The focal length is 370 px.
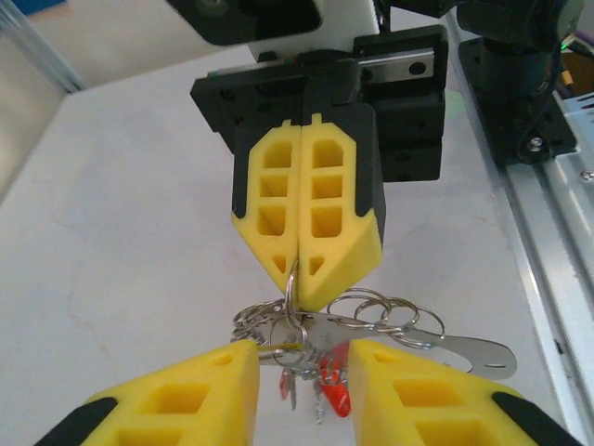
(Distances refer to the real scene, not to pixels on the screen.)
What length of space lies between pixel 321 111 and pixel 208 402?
0.322ft

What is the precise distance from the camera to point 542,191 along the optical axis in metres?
0.324

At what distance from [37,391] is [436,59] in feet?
1.499

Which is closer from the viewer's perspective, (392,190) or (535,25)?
(535,25)

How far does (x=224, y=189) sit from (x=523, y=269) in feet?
1.062

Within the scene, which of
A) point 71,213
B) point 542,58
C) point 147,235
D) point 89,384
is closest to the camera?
point 542,58

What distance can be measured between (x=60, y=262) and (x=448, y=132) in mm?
495

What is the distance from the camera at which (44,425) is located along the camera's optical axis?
34.6cm

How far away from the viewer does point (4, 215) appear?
56.1 cm

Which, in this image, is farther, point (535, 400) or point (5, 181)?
point (5, 181)

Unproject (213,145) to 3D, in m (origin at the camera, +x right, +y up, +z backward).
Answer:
(-0.114, 0.105, -0.499)

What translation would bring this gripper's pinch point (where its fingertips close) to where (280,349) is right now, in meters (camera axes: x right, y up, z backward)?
(-0.007, -0.008, -0.028)

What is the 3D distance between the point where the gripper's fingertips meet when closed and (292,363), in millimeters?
35

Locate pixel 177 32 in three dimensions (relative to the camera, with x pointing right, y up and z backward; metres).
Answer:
(-0.223, 0.355, -0.675)

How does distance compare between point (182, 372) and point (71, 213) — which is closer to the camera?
point (182, 372)

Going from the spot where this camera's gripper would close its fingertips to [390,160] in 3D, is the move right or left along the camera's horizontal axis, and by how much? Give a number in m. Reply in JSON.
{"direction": "right", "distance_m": 0.041}

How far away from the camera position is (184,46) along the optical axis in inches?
27.43

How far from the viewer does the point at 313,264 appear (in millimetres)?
120

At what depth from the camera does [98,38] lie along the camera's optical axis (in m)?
0.692

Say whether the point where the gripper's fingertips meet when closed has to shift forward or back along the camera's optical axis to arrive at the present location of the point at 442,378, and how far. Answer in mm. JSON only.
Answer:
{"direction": "back", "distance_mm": 23}

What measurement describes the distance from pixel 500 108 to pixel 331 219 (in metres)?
0.334

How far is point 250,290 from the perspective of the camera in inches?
14.13

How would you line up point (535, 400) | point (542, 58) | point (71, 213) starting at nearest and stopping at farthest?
point (535, 400) < point (542, 58) < point (71, 213)

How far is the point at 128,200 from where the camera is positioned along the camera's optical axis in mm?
490

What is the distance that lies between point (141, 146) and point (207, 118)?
446 millimetres

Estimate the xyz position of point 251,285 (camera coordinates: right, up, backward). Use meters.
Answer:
(-0.045, -0.062, -0.362)

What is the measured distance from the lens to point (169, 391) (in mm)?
71
